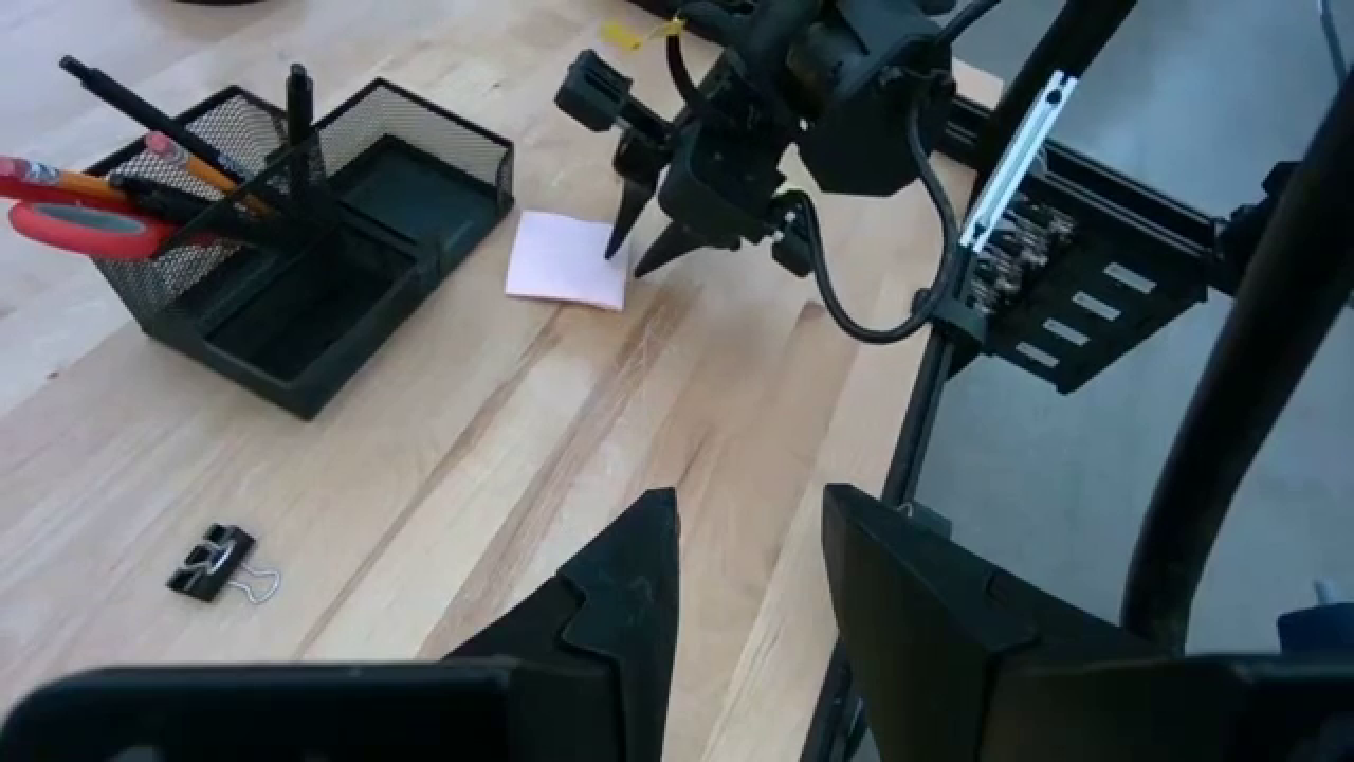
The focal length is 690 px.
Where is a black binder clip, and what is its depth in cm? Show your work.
Position in the image: (218, 553)
Opposite edges: (193, 548), (263, 603)
Size in the image = √((263 − 193)² + (603 − 548)²) = 89 px
True size ≈ 4.1 cm
Distance = focal length × true size / size in the image = 690 × 4.1 / 89 = 31.8 cm
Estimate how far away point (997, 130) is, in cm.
59.6
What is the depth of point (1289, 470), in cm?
169.3
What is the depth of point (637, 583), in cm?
7.2
